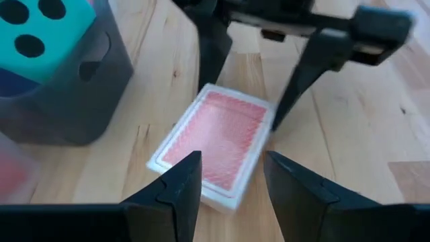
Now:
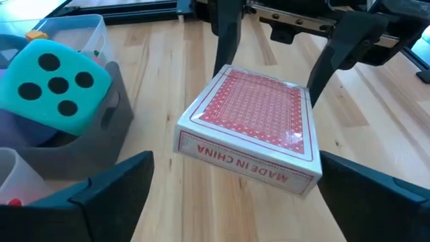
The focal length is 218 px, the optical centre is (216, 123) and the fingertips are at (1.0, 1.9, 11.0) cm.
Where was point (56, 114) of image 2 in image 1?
[13, 53]
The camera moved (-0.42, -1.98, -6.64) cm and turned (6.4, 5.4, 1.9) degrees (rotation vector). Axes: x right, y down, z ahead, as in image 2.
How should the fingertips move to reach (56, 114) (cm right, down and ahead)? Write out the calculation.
In image 1: (13, 53)
Lens distortion: small
Corrected for the turn = (13, 53) rotated by (-6.4, -5.4, -1.9) degrees = (-24, 81)
Shift in x = -24 - 56 = -80 px
Pixels from centre = -24 - 216 = -240 px
Depth = (focal length × move right - pixels from centre × move ahead) / shift = (218 × (-0.42) - (-240) × (-6.64)) / (-80) = (-91.56 - 1593.6) / (-80) = -1685.16 / (-80) = 21.1 cm
Right of the camera ≈ -15.7 cm
Down from the camera ≈ -0.8 cm
From the fingertips = (right, down, depth) - fingertips = (-15.7, -0.8, 21.1) - (1.0, 1.9, 11.0) = (-16.7, -2.7, 10.1) cm
Is that point where the fingertips would close? no
